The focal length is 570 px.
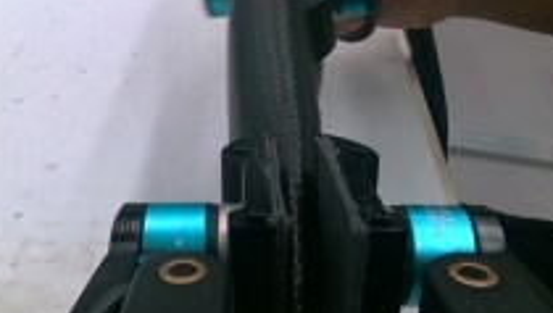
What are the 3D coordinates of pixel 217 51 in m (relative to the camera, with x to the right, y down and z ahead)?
(-0.037, -0.065, 0.357)

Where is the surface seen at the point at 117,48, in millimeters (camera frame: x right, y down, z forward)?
(-98, -66, 347)

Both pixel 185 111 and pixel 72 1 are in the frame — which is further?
pixel 72 1

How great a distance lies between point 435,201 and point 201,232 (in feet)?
0.717

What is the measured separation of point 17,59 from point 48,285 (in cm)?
16.3

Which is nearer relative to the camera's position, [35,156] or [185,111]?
[35,156]

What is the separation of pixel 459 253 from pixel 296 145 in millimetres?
40

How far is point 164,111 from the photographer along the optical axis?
30.8 cm

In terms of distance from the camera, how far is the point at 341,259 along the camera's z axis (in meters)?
0.087

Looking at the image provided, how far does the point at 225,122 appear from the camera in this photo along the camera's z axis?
1.012 ft

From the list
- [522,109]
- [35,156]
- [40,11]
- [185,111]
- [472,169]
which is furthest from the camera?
[522,109]

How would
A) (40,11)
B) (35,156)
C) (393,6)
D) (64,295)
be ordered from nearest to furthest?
1. (64,295)
2. (35,156)
3. (393,6)
4. (40,11)

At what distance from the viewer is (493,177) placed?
4.036 feet

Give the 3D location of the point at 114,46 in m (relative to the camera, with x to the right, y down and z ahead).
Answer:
(-0.100, -0.068, 0.348)

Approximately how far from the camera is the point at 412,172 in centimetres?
30.1

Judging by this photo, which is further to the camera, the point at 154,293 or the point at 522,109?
the point at 522,109

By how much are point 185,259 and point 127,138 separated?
221mm

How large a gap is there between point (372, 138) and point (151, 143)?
0.120 metres

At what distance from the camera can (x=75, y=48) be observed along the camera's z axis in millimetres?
341

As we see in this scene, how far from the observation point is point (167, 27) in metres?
0.371

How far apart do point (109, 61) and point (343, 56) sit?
0.147 m

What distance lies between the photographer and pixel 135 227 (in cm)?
8.9

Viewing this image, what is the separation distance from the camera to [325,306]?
9.6cm
